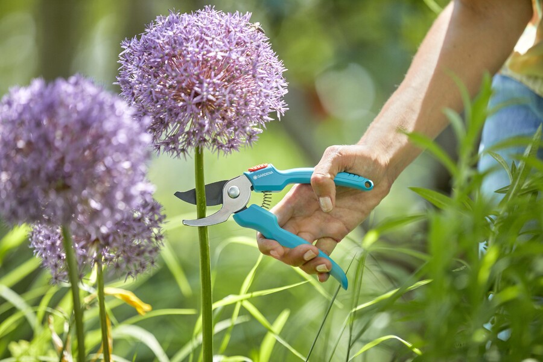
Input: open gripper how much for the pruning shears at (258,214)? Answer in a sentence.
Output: To grasp the pruning shears at (258,214), the gripper must open about 2.8 inches.
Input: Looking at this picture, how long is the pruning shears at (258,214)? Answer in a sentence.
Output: In real life, the pruning shears at (258,214) are about 7.6 inches long.
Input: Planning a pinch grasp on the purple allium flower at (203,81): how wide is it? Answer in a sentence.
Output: Edge to edge, the purple allium flower at (203,81) spans 5.9 inches.
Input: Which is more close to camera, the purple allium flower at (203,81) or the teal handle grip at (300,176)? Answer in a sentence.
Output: In the depth comparison of the purple allium flower at (203,81) and the teal handle grip at (300,176), the closer one is the purple allium flower.
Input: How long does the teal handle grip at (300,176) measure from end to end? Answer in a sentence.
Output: The real-world length of the teal handle grip at (300,176) comes to approximately 5.2 inches.
